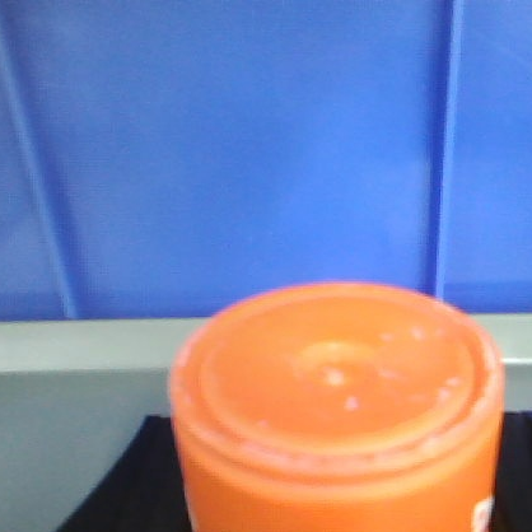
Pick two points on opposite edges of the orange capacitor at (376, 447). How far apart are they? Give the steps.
Actual size: about 3.8 cm
Opposite edges: (177, 447), (498, 447)
Apparent size = 498 - 177 = 321 px
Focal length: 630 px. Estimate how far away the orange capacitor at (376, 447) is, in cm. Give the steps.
Distance from the camera = focal length * actual size / apparent size = 630 * 3.8 / 321 = 7.5 cm
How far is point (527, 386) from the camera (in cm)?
22.5
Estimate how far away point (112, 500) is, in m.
0.081
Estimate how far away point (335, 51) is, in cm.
19.6
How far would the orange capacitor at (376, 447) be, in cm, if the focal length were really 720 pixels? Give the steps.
Distance from the camera = focal length * actual size / apparent size = 720 * 3.8 / 321 = 8.5 cm
